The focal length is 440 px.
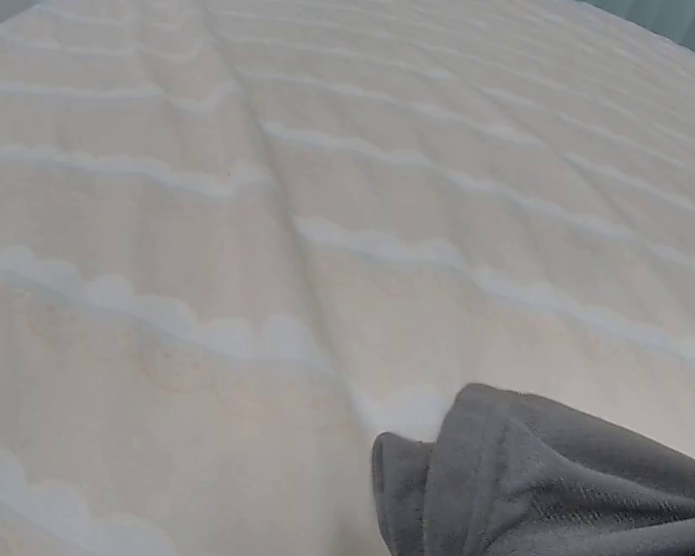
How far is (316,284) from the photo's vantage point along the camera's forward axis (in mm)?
183

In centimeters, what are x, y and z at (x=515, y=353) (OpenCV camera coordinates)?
(6.7, 2.9, 16.7)

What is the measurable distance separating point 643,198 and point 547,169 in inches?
3.06

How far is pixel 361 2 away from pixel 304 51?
213mm

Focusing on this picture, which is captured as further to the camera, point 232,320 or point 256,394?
point 232,320

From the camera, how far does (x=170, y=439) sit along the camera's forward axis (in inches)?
5.23

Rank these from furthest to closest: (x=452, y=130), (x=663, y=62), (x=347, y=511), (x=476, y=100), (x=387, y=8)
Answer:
1. (x=663, y=62)
2. (x=387, y=8)
3. (x=476, y=100)
4. (x=452, y=130)
5. (x=347, y=511)

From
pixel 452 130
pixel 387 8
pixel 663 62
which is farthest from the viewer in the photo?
pixel 663 62

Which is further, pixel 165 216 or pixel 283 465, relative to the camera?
pixel 165 216

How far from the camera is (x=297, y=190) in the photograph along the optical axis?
22.6 cm

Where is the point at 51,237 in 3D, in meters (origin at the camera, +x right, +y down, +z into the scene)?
(-0.138, -0.022, 0.193)

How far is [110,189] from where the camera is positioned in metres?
0.22

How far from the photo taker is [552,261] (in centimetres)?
21.0

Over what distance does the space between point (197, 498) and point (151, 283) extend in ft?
0.30

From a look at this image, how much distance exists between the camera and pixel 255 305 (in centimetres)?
17.1

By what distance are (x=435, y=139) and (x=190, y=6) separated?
34.8 cm

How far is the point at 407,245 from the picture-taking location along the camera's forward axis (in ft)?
0.67

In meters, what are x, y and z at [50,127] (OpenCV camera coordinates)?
(-0.195, -0.103, 0.267)

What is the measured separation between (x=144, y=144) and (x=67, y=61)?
7.62 inches

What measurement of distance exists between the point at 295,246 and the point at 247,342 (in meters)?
0.05

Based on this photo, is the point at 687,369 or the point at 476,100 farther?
the point at 476,100

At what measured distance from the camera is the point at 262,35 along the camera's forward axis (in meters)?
0.39

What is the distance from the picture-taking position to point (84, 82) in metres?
0.31
